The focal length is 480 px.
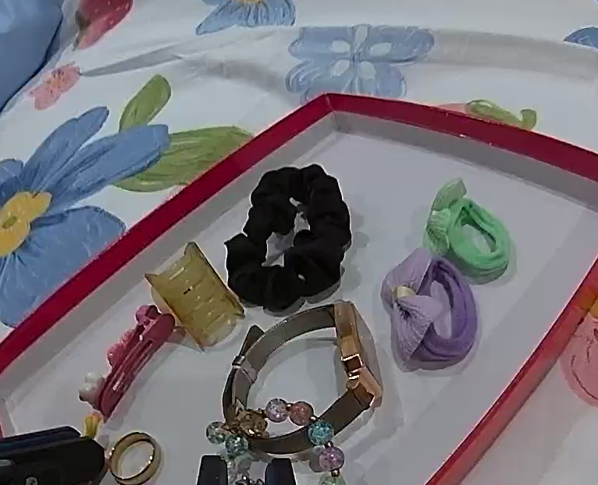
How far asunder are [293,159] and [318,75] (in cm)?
8.8

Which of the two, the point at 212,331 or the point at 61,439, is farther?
the point at 212,331

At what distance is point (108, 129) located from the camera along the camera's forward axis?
1.334 feet

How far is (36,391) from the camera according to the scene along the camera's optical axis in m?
0.221

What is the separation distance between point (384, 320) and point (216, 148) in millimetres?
198

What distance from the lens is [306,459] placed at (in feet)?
0.502

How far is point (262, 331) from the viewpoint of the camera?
21.1 centimetres

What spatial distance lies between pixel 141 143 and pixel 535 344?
31.6 centimetres

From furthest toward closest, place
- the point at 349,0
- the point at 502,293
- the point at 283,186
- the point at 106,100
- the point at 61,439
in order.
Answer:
the point at 106,100, the point at 349,0, the point at 283,186, the point at 502,293, the point at 61,439

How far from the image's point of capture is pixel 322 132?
32.3 cm

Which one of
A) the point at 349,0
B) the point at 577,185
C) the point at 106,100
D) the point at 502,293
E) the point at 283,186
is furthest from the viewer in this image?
the point at 106,100

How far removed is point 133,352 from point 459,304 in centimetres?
14.6

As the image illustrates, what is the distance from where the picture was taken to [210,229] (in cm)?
28.0

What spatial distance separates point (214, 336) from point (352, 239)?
0.083 meters

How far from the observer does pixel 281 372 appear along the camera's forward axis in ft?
0.622

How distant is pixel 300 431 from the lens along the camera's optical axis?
0.149m

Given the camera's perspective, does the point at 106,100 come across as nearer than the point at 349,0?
No

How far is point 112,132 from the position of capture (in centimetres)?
40.1

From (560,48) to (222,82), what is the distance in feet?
0.882

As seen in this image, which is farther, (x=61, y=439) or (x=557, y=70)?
(x=557, y=70)

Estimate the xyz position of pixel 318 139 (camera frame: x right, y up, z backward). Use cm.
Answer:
(1.4, 7.0, -32.1)

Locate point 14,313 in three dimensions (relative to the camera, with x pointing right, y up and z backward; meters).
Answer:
(-0.178, -0.038, -0.263)

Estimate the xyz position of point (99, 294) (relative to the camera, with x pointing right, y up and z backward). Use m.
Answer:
(-0.114, -0.027, -0.260)
